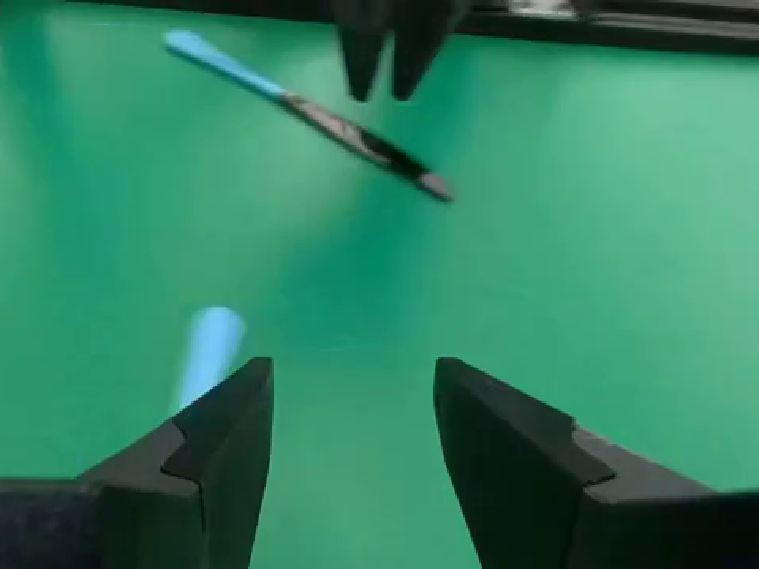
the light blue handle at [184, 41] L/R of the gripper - left
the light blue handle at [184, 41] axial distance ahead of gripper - 29.2 centimetres
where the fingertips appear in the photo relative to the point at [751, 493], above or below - above
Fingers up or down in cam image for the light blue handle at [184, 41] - up
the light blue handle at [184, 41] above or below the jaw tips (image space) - above
